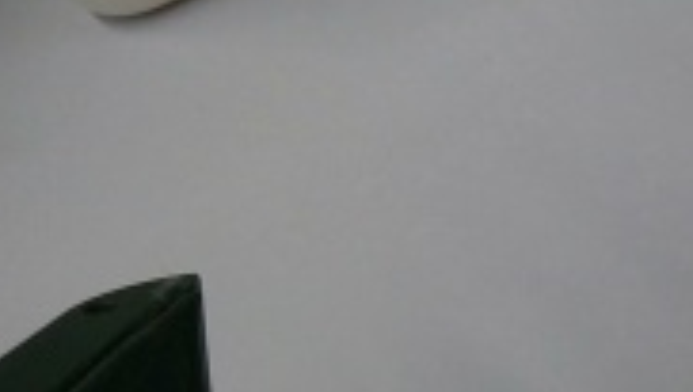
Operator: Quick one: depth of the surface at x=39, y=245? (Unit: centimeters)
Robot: That's 29.0 centimeters.
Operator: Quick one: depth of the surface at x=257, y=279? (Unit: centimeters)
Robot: That's 24.8 centimeters.
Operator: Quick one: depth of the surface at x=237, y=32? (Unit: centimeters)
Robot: That's 34.1 centimeters.
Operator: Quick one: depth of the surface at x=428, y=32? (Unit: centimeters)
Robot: That's 30.4 centimeters.
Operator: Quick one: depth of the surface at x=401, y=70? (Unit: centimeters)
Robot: That's 29.4 centimeters.
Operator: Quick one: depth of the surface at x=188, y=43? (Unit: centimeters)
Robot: That's 34.6 centimeters.
